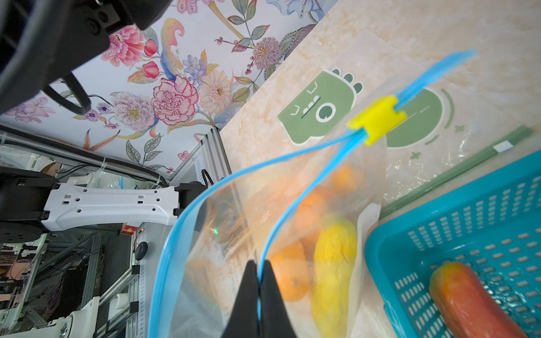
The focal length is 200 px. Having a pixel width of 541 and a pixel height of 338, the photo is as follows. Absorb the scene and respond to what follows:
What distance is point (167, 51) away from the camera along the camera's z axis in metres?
0.478

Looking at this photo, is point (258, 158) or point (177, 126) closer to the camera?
point (258, 158)

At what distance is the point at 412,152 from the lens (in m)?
0.313

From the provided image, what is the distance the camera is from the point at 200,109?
2.052 ft

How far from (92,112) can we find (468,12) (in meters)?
0.832

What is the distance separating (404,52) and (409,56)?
1.4 centimetres

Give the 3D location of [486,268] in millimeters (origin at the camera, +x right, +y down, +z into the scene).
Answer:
(247, 106, 238)

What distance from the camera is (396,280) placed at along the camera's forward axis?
210mm

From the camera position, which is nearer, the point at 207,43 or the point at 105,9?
the point at 105,9

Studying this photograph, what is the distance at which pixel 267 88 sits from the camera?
0.565 metres

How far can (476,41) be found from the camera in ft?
0.989

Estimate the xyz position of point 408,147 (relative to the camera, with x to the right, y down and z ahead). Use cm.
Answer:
(21.9, -3.2, 31.8)

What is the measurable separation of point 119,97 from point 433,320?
732 mm

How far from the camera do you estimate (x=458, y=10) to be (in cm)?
32.7

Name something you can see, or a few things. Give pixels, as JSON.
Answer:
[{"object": "yellow mango", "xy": [334, 261]}]

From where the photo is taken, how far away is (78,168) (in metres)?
0.552

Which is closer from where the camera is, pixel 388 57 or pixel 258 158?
pixel 388 57

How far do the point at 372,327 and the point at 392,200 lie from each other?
170 mm
